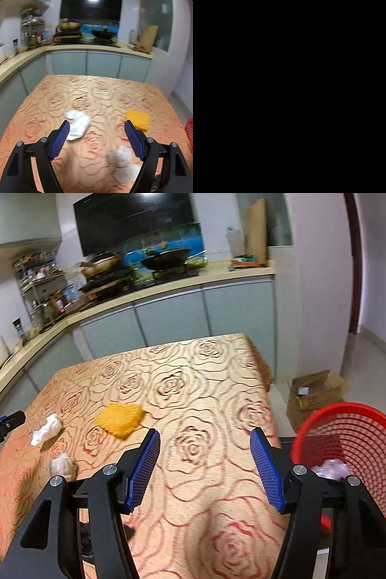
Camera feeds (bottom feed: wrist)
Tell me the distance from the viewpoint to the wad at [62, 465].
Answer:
8.6 inches
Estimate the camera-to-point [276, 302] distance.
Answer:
35.3 inches
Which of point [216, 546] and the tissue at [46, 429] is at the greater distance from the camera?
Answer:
the tissue at [46, 429]
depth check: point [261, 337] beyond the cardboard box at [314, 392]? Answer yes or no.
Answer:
yes
